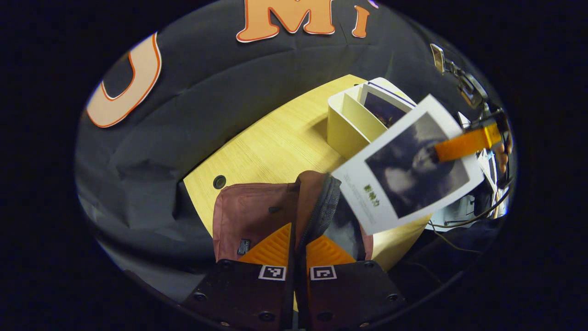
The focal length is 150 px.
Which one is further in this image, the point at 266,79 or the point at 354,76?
the point at 354,76

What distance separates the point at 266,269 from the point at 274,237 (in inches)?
1.89

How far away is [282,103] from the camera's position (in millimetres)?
586

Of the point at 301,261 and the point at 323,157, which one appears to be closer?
the point at 301,261

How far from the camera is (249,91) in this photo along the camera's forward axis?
38.6 cm

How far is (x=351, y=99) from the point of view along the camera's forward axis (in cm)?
35.9

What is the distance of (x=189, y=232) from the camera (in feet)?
1.32

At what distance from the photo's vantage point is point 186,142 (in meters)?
0.38

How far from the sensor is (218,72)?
9.96 inches

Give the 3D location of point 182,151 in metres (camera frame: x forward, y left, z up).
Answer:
(0.385, 0.366, 0.066)

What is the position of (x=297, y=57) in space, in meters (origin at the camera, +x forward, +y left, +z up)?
(0.357, -0.019, 0.423)

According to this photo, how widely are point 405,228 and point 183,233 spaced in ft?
2.58

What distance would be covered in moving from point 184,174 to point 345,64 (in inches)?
36.83

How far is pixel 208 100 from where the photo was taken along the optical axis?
1.027 feet

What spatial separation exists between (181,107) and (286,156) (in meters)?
0.38

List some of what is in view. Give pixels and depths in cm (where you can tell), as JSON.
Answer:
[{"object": "wooden table", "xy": [270, 147], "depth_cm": 51.8}, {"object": "held thin book", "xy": [409, 168]}, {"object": "soft fabric schoolbag", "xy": [250, 215], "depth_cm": 33.8}]

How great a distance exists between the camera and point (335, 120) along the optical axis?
0.37 meters
